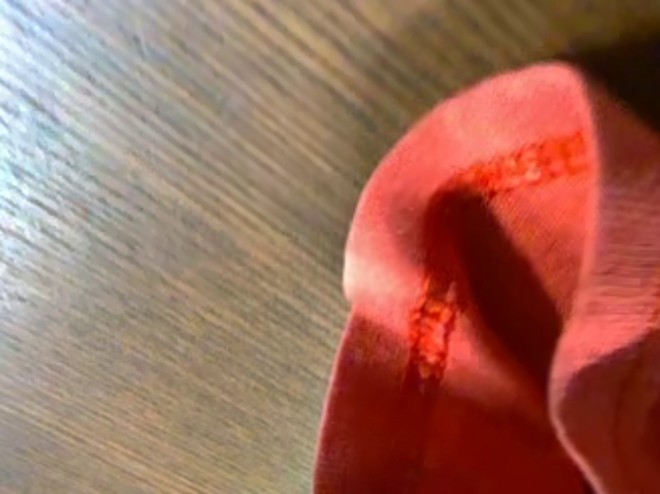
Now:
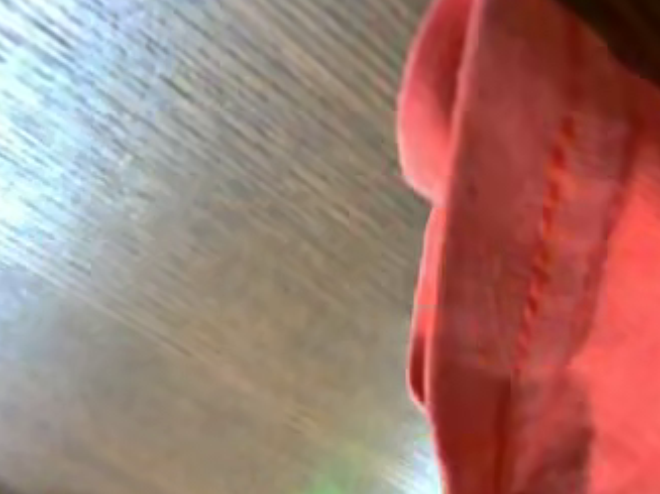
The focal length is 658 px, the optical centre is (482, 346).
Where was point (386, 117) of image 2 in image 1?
[245, 235]
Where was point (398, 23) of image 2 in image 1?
[243, 155]
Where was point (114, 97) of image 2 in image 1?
out of view
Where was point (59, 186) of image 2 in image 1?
out of view
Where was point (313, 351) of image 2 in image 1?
[203, 436]
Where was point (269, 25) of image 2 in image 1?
[126, 156]
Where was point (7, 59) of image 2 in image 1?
out of view
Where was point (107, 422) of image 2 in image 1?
out of view
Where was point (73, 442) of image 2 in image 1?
out of view
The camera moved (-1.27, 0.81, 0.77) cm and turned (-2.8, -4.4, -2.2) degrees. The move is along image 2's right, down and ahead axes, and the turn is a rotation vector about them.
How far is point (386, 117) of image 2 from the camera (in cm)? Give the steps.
Same point in image 1: (245, 235)
Lens distortion: small
Without the rotation = (245, 235) rotated by (2.8, 4.4, 2.2) degrees = (304, 197)
Shift in x = 304 - 386 = -82 px
Pixels from centre = 304 - 482 = -178 px
Depth = (focal length * move right - pixels from centre * move ahead) / shift = (658 * (-1.27) - (-178) * 0.77) / (-82) = (-835.66 - (-137.06)) / (-82) = -698.6 / (-82) = 8.5 cm
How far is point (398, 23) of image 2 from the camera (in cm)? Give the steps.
Same point in image 1: (243, 155)
Lens distortion: small
Without the rotation = (243, 155) rotated by (2.8, 4.4, 2.2) degrees = (303, 117)
Shift in x = 303 - 398 = -95 px
Pixels from centre = 303 - 482 = -179 px
Depth = (focal length * move right - pixels from centre * move ahead) / shift = (658 * (-1.27) - (-179) * 0.77) / (-95) = (-835.66 - (-137.83)) / (-95) = -697.83 / (-95) = 7.3 cm
